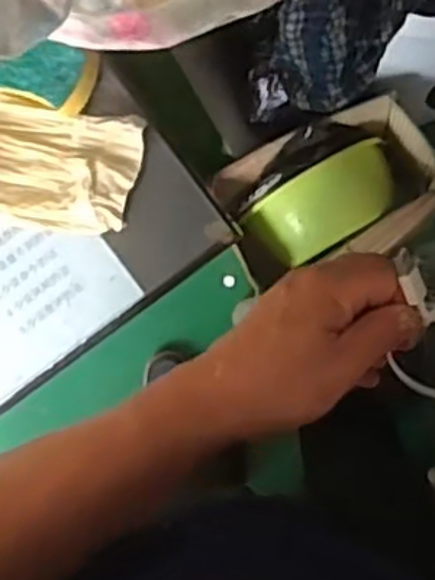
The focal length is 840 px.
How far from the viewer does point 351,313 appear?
0.44m

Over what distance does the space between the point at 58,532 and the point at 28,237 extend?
327 millimetres

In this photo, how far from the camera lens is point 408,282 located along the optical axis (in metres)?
0.45

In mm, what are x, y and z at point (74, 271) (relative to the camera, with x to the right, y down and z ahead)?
(-114, -14, 686)

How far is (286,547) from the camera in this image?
17.79 inches

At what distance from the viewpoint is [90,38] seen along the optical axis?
0.56m

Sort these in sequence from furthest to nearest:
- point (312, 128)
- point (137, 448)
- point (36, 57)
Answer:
point (312, 128) > point (36, 57) > point (137, 448)

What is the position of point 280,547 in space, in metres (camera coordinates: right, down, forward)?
(0.034, 0.140, 0.453)

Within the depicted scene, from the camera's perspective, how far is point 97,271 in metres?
0.68

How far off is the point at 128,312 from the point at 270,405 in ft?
0.93

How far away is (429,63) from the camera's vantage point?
46.71 inches

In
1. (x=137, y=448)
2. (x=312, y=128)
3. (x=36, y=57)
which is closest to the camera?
(x=137, y=448)

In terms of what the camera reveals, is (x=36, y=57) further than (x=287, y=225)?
No

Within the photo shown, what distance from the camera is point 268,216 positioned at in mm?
1252

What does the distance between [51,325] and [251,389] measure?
306 mm

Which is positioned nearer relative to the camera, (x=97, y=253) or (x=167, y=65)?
(x=97, y=253)

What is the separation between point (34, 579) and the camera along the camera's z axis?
1.330 ft

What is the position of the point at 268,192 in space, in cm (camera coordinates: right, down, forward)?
(7.5, -14.2, 123.2)

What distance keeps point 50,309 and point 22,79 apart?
18.0 cm

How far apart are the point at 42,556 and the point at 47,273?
1.046ft

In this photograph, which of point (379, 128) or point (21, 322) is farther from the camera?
point (379, 128)

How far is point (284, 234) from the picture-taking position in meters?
1.26

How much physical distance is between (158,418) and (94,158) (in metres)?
0.30
